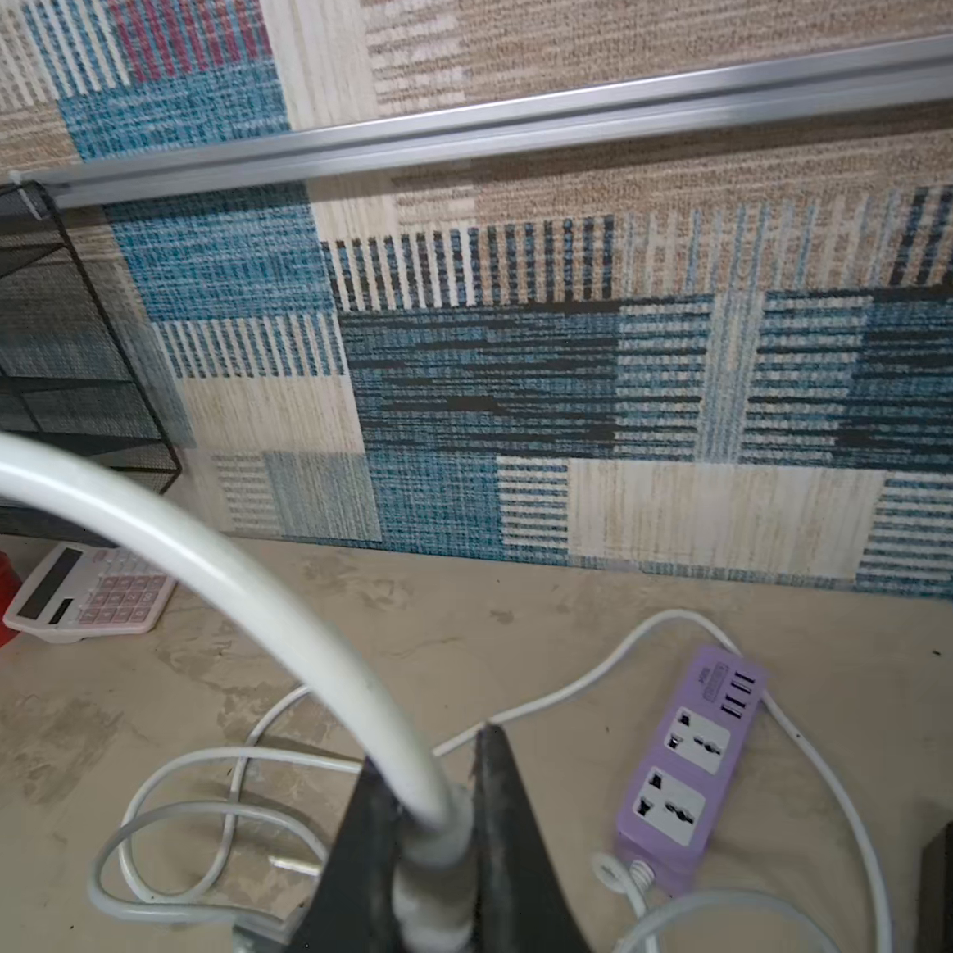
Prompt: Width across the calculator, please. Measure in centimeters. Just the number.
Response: 15.3

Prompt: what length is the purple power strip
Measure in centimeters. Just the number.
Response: 15.8

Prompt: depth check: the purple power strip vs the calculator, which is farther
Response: calculator

